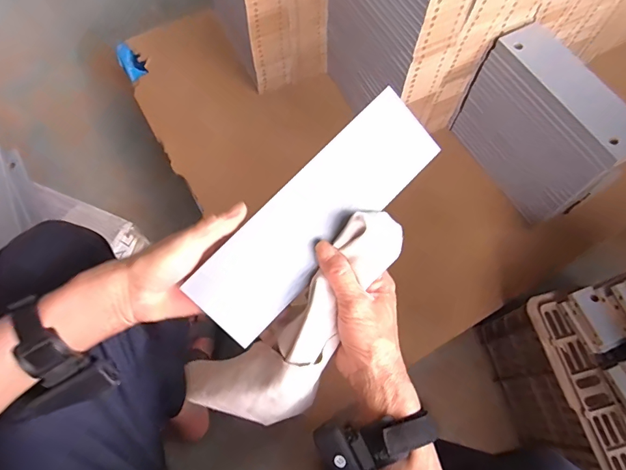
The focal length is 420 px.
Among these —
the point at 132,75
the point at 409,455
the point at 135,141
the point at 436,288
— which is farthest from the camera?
the point at 135,141

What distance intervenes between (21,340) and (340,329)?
0.265 meters

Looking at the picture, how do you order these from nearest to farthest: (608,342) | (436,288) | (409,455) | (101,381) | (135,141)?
(409,455)
(101,381)
(608,342)
(436,288)
(135,141)

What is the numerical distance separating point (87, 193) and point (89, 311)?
0.828 m

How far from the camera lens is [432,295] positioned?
77.8cm

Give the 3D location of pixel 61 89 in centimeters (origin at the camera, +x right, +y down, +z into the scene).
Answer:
(-69.4, -40.1, 114.5)

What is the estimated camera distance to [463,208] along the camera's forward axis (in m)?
0.763

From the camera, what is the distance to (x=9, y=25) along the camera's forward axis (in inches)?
47.95

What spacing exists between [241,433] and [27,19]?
1.300 m

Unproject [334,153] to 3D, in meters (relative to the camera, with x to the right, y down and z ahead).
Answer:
(0.020, -0.076, 0.387)

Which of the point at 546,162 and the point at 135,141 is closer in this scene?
the point at 546,162

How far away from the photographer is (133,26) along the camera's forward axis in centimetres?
114.7

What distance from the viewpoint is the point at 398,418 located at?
34.8cm

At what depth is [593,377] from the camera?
0.623 metres

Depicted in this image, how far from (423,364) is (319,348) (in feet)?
2.009

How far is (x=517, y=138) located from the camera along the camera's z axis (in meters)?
0.838

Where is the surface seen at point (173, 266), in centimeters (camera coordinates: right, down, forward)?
(-12.1, 2.7, 35.9)

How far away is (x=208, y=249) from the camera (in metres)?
0.368

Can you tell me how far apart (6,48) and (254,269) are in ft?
4.117

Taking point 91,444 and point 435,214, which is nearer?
point 91,444

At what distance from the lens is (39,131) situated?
3.609 ft

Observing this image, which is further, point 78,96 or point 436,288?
point 78,96

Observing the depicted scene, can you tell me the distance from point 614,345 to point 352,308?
47.2 centimetres
